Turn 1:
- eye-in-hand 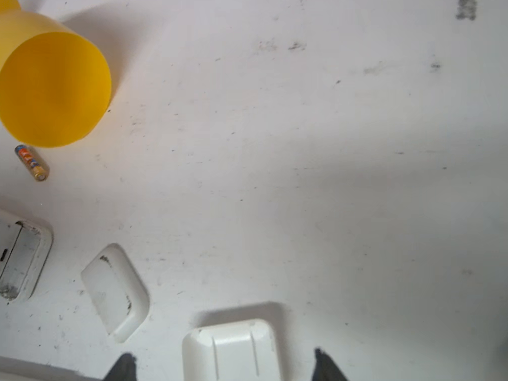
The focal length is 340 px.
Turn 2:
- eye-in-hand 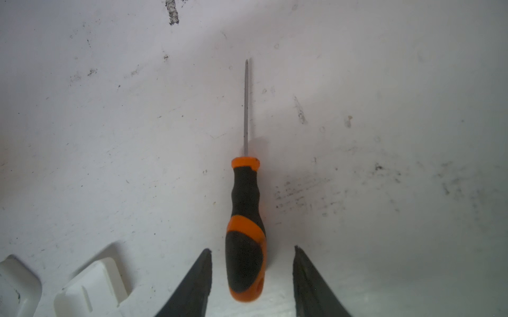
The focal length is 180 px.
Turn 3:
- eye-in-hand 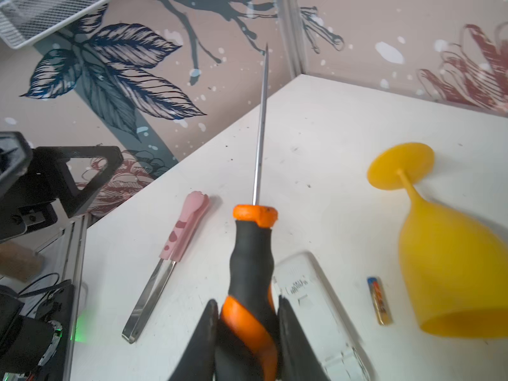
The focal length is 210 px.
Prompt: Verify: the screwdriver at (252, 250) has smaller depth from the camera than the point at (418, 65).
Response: Yes

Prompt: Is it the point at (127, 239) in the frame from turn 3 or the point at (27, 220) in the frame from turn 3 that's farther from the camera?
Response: point at (127, 239) in the frame from turn 3

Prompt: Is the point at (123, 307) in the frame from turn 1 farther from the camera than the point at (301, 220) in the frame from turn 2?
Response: Yes

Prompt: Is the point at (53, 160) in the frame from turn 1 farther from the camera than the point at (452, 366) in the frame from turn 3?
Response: Yes

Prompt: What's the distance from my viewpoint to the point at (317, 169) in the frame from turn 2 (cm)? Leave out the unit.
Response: 12.2

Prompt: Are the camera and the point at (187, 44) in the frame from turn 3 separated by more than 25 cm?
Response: Yes

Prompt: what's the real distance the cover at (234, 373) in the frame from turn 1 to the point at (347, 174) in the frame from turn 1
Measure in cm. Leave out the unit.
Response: 12.0

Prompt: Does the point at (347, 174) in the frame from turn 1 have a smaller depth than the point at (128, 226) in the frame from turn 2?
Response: No

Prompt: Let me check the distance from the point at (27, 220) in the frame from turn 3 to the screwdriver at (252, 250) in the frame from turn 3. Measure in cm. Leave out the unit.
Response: 21.8

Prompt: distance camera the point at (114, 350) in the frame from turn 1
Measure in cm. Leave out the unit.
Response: 21.3

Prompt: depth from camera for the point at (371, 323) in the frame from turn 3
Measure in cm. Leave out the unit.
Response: 22.5

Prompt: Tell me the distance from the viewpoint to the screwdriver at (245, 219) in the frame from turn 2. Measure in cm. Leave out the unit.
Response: 10.7

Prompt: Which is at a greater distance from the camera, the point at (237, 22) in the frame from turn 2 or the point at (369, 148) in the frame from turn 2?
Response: point at (237, 22) in the frame from turn 2

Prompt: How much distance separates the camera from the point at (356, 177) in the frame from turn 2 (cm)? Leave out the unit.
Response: 11.6

